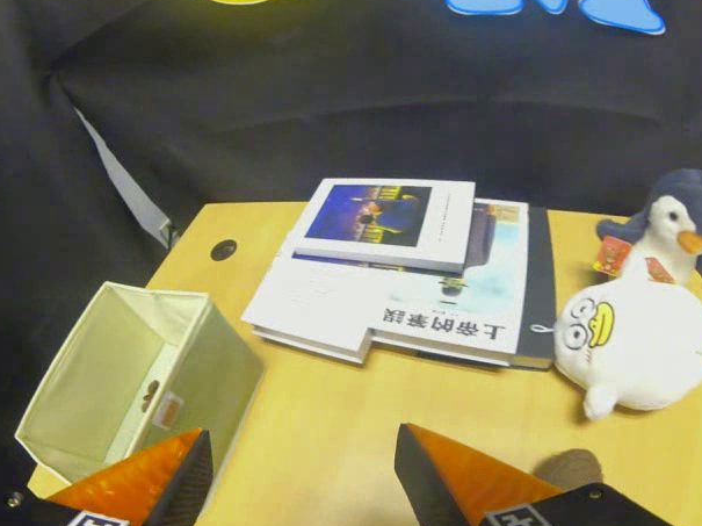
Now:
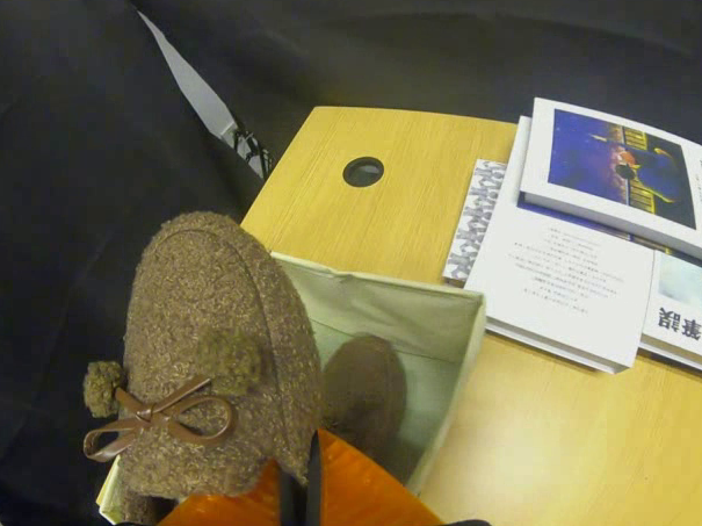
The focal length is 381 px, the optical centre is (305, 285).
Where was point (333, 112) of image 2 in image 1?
[216, 207]
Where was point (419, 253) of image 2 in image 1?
[243, 300]
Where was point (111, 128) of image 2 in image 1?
[62, 218]
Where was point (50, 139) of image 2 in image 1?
[18, 222]
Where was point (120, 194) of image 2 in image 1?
[67, 270]
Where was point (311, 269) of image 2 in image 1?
[139, 293]
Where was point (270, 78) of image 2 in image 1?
[182, 182]
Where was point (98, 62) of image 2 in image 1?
[54, 165]
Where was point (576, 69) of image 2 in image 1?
[376, 148]
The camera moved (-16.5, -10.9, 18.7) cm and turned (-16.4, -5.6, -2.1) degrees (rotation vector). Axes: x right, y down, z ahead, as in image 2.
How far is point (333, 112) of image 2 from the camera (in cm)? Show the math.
Match in image 1: (216, 207)
Lens distortion: too large to triangulate
Estimated depth ≈ 61.2 cm
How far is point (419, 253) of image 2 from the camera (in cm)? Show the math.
Match in image 1: (243, 300)
Lens distortion: small
Corrected for the turn = (243, 300) rotated by (16.4, 5.6, 2.1) degrees = (281, 188)
Shift in x = 281 − 419 = -138 px
Pixels from centre = 281 − 305 = -24 px
Depth = (focal length × move right − pixels from centre × move ahead) / shift = (381 × (-16.5) − (-24) × 18.7) / (-138) = (-6286.5 − (-448.8)) / (-138) = -5837.7 / (-138) = 42.3 cm
